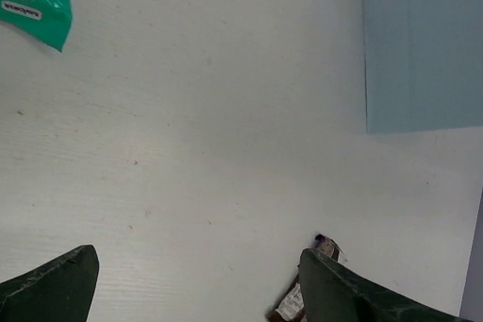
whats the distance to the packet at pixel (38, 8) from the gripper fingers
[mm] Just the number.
206

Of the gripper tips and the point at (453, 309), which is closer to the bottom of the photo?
the point at (453, 309)

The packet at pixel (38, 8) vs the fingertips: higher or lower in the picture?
higher

